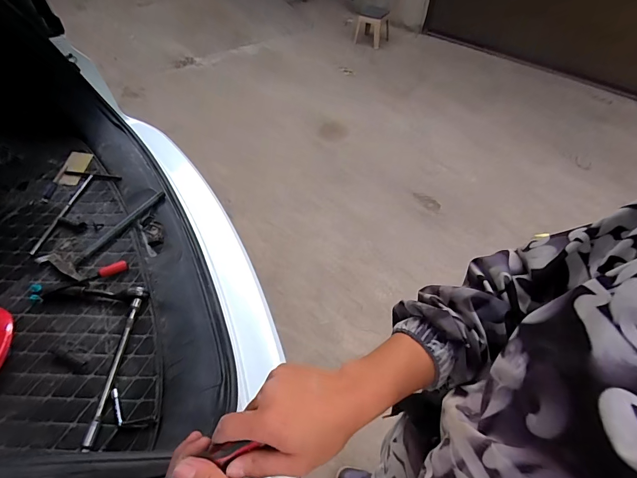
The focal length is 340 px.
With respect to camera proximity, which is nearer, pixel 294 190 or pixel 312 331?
pixel 312 331

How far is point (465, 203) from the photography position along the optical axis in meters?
1.929

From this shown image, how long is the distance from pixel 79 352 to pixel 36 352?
0.091 m

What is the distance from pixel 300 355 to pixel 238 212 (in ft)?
2.930

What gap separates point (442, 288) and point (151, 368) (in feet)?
1.908

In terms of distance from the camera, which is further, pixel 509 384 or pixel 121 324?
pixel 121 324

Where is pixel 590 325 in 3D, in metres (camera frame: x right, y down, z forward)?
(0.172, 0.055, 0.217)

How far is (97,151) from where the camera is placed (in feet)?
3.678

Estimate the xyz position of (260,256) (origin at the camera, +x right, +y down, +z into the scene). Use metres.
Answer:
(-0.296, 0.090, 1.743)

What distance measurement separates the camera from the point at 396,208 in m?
2.017

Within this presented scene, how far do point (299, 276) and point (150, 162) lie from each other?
0.861 m

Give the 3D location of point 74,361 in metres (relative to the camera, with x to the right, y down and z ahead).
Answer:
(-0.486, 0.245, 0.682)

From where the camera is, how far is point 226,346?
2.278ft

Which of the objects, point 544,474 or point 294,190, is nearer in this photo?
point 544,474

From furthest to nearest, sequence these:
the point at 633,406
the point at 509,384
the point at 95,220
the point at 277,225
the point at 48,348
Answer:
the point at 277,225 → the point at 95,220 → the point at 48,348 → the point at 509,384 → the point at 633,406

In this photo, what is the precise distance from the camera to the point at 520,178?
2060 mm

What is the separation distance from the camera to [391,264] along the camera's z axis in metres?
1.690

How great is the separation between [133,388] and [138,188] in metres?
0.566

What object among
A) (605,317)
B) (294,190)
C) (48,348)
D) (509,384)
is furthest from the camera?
(294,190)

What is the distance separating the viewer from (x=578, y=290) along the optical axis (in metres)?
0.245

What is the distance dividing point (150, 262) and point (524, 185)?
2.054 meters

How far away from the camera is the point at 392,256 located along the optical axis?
73.45 inches

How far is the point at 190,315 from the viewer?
0.738 m
